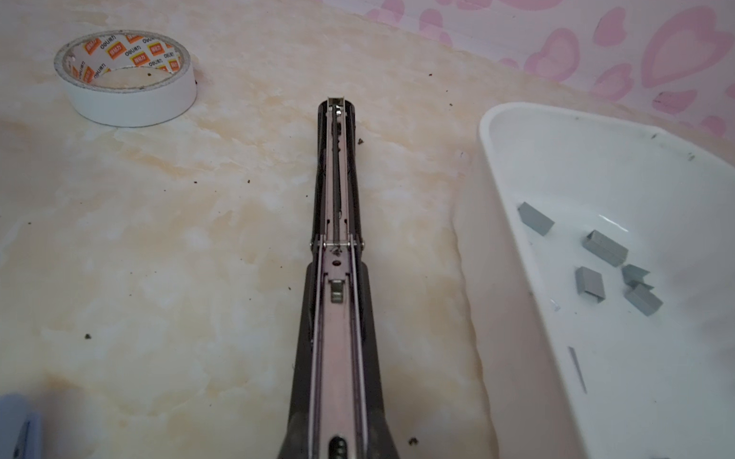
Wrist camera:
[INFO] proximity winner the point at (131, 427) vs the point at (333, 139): the point at (131, 427)
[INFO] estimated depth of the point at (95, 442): 110 millimeters
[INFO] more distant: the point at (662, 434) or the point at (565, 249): the point at (565, 249)
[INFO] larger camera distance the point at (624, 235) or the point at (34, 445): the point at (624, 235)
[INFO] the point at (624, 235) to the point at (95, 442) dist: 328 millimeters
